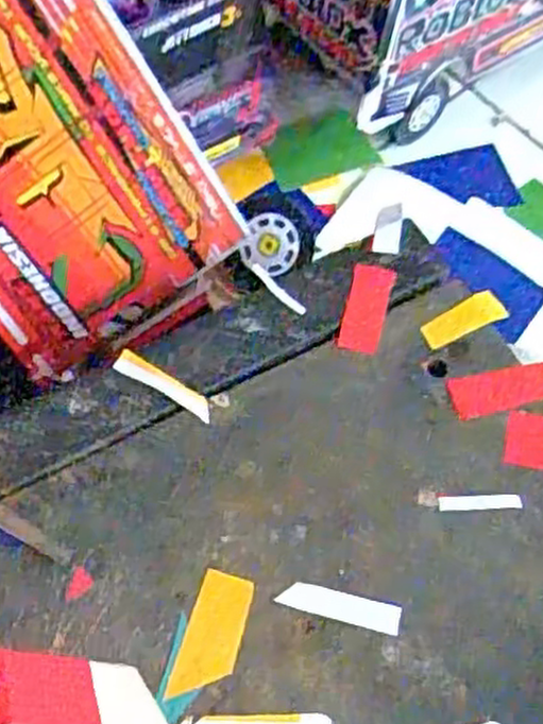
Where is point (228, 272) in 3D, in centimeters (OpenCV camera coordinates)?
(-2.3, -4.3, 43.5)

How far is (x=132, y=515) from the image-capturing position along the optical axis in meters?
0.30

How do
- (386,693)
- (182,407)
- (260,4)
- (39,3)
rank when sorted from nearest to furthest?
(386,693) < (182,407) < (39,3) < (260,4)

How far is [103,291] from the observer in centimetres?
42.9

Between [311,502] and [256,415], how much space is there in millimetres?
42

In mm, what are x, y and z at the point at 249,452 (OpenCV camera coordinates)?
(-9, 36, 315)

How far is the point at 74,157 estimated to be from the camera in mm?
416

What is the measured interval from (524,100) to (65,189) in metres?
0.43

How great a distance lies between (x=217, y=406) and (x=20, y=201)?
0.17 metres

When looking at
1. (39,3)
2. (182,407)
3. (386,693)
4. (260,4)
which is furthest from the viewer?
(260,4)

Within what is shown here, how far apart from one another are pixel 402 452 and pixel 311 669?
0.09 m

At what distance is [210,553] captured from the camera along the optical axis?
29.4 cm

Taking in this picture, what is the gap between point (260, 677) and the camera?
0.27m

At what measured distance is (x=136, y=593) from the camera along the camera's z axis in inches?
11.06

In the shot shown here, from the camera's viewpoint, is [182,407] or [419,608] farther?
[182,407]

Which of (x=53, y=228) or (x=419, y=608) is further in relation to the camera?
(x=53, y=228)

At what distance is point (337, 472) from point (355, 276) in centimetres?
8.8

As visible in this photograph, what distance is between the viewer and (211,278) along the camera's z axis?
43.5 cm

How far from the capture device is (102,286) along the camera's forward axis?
0.43 meters

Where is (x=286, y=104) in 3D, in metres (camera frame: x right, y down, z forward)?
(0.009, -0.171, 0.613)

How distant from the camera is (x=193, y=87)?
0.57 meters

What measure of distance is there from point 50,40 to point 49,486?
21.6 centimetres

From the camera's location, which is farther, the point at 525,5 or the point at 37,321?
the point at 525,5
